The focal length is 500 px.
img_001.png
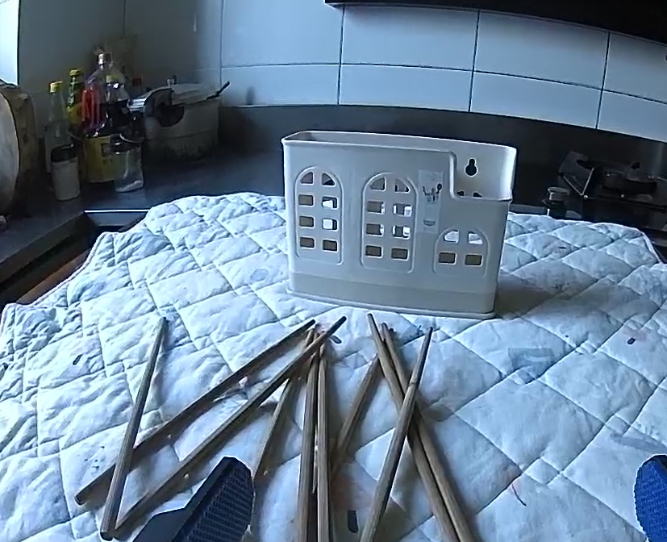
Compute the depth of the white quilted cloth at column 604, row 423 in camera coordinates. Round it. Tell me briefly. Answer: About 28 cm from the camera.
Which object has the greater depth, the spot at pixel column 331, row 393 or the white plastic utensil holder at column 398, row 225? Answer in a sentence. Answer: The more distant is the white plastic utensil holder at column 398, row 225.
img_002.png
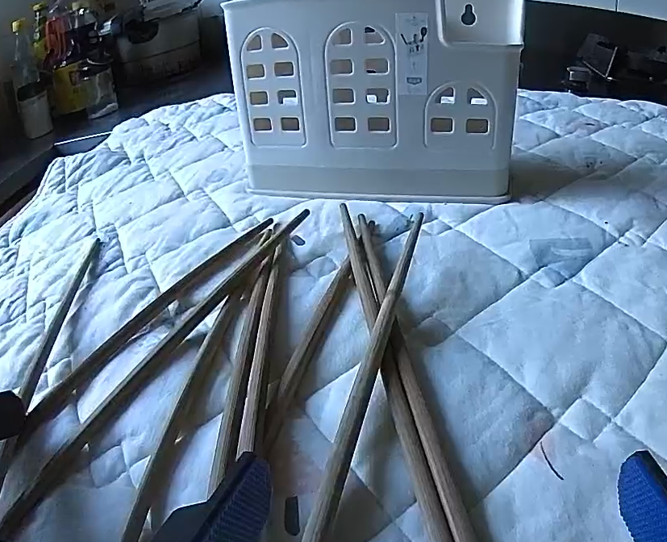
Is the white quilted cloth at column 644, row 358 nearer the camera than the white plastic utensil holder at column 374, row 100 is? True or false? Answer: True
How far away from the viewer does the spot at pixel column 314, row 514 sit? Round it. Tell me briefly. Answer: Somewhere near 14 cm.
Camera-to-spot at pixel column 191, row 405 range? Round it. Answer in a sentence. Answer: Its depth is about 20 cm.
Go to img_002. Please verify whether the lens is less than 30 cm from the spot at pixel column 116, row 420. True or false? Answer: True
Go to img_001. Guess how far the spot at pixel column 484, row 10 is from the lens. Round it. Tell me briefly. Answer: Approximately 104 cm.
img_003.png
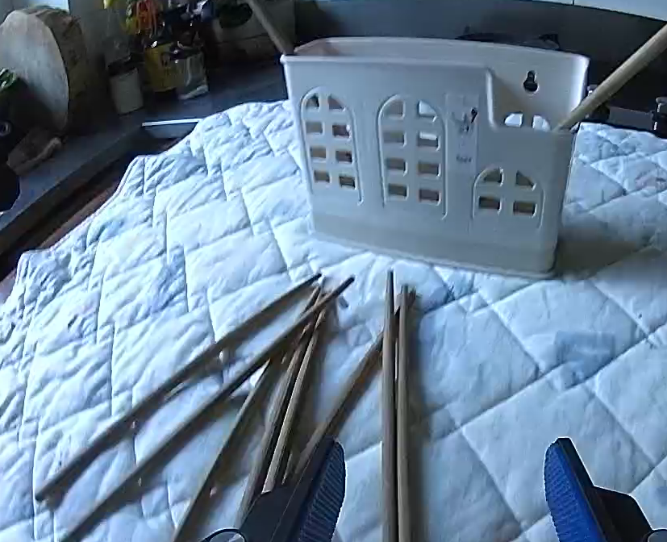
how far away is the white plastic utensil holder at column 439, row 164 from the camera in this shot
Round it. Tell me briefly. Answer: Approximately 30 cm.
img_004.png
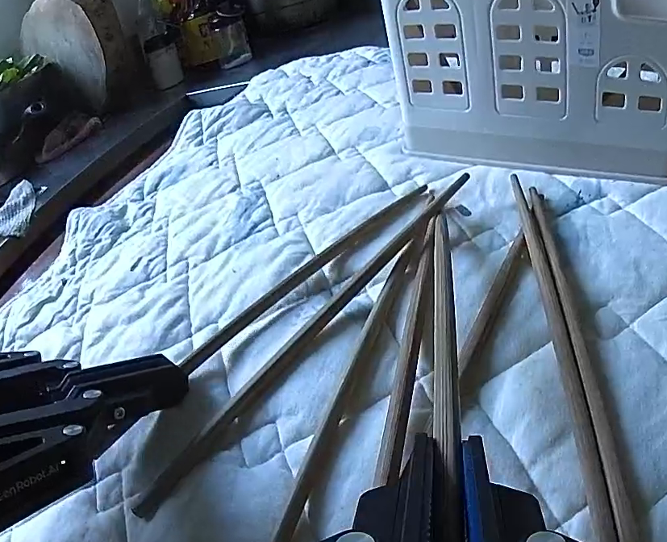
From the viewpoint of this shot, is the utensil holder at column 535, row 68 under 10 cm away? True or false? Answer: False
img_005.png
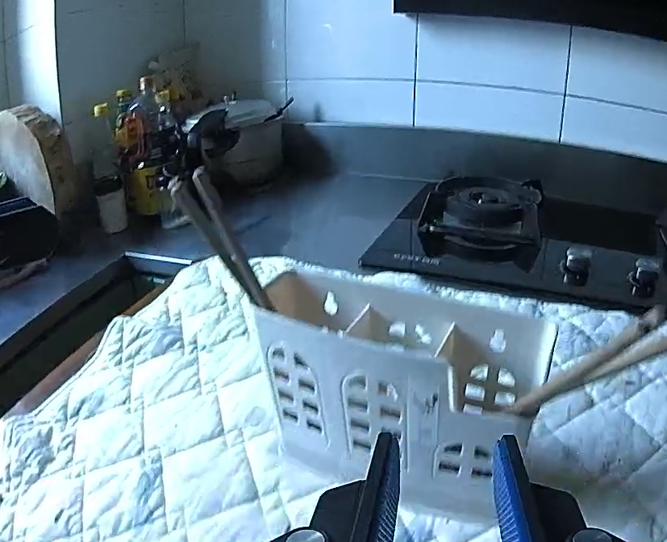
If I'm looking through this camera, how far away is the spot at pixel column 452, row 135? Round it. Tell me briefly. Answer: Looks like 103 cm.
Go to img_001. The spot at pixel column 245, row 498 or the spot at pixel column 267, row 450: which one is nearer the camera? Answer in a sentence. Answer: The spot at pixel column 245, row 498 is closest.
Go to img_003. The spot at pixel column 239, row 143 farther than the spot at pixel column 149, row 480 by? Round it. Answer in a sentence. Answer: The spot at pixel column 239, row 143 is farther by 35 cm.
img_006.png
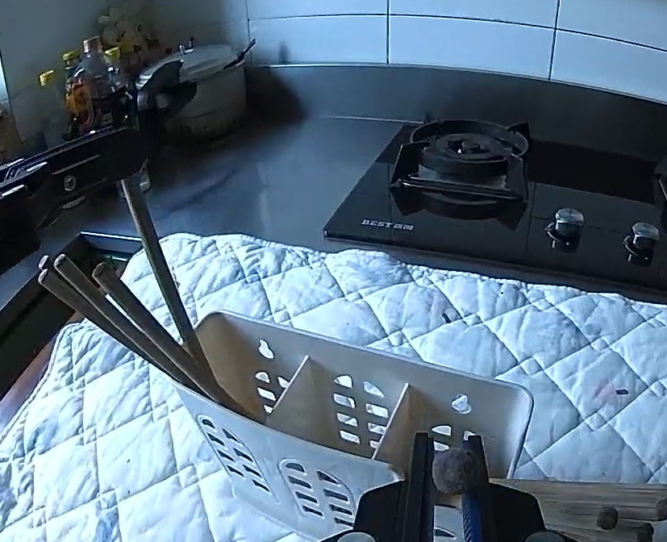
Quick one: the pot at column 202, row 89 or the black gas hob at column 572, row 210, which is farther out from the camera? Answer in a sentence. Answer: My answer is the pot.
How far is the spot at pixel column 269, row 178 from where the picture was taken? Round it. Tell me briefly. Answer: Roughly 83 cm.
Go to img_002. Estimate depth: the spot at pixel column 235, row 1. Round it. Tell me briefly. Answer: Roughly 29 cm.
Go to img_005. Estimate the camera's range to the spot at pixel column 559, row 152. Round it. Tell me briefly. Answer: Around 95 cm.
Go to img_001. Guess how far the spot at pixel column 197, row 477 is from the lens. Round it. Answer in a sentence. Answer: It's roughly 26 cm from the lens.
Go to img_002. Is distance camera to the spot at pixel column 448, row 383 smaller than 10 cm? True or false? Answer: False
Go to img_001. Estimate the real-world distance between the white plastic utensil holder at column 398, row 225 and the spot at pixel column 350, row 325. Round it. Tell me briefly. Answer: About 9 cm, straight-line.
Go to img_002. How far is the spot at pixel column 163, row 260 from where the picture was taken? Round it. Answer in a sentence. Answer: It's 30 cm away.
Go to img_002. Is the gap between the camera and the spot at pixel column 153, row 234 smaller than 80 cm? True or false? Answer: True
